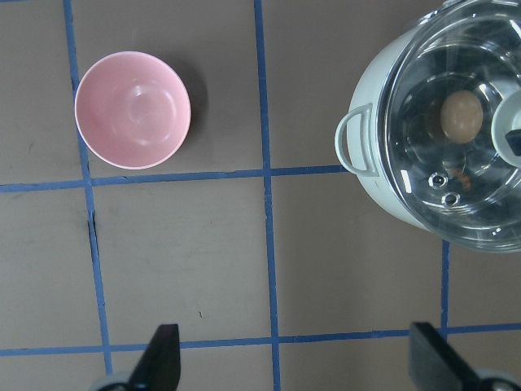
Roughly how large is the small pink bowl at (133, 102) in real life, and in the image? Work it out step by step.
Real span ≈ 13.4 cm
Edges: (132, 51), (132, 169)
Apparent span = 169 − 51 = 118 px
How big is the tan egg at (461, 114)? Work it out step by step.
Real span ≈ 6.1 cm
Edges: (461, 90), (461, 143)
Apparent span = 143 − 90 = 53 px
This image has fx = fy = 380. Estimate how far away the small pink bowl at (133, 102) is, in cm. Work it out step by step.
Depth = focal length × real span ÷ apparent span = 380 × 13.4 ÷ 118 = 43.2 cm
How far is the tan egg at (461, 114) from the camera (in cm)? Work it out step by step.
Depth = focal length × real span ÷ apparent span = 380 × 6.1 ÷ 53 = 43.7 cm
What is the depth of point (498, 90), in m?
0.434
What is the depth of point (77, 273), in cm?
51.7
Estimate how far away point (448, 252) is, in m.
0.513
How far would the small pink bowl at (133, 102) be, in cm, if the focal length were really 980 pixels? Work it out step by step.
Depth = focal length × real span ÷ apparent span = 980 × 13.4 ÷ 118 = 111.3 cm
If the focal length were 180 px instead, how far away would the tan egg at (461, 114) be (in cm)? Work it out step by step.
Depth = focal length × real span ÷ apparent span = 180 × 6.1 ÷ 53 = 20.7 cm
